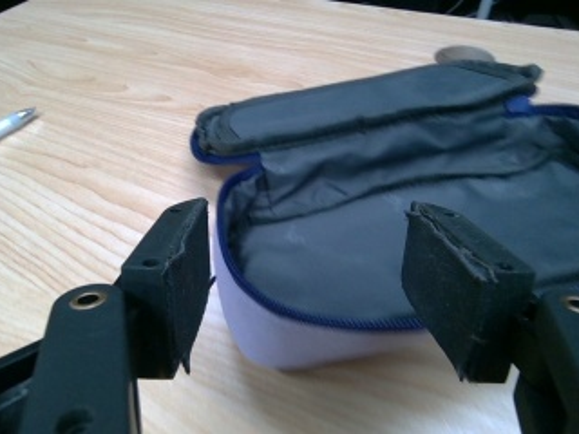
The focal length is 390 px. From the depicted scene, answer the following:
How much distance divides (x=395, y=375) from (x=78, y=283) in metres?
0.168

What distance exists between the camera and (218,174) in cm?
26.2

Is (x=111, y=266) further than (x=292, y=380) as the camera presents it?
Yes

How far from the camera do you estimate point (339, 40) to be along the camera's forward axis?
380 millimetres

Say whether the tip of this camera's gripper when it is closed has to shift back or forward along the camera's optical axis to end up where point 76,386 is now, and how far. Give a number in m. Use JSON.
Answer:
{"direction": "back", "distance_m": 0.063}

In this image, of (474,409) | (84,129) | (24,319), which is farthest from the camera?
(84,129)

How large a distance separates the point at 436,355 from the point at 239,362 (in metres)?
0.088

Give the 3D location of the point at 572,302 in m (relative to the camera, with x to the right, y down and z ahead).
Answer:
(0.048, 0.015, 0.068)

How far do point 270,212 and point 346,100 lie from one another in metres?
0.087

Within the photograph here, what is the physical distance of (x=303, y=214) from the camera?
22.8 centimetres

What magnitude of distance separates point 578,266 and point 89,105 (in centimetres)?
35.8

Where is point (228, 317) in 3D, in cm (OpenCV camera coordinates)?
(-2.7, 4.5, 17.3)

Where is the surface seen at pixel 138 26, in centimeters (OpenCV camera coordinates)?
(-16.8, -21.2, 42.7)

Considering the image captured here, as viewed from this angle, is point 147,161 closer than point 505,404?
No

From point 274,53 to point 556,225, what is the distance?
0.271m

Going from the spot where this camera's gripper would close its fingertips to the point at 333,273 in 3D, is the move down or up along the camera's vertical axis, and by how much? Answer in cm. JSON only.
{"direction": "down", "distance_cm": 2.0}

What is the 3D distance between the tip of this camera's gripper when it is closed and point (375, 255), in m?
0.104

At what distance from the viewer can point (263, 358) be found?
16.8cm

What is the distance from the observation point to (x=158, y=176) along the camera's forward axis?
26.4 cm

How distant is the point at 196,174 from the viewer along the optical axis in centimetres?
26.3

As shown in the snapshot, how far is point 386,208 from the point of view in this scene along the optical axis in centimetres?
23.0

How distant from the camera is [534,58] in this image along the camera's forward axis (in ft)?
1.114

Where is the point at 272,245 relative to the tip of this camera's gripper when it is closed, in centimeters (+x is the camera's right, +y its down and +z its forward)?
(-1.4, 0.7, 10.1)

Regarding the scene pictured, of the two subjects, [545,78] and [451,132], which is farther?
[545,78]

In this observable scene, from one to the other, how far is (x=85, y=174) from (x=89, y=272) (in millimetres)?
87

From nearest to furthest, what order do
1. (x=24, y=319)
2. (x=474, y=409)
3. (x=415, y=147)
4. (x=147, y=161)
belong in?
1. (x=474, y=409)
2. (x=24, y=319)
3. (x=415, y=147)
4. (x=147, y=161)

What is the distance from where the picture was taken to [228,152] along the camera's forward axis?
0.753 ft
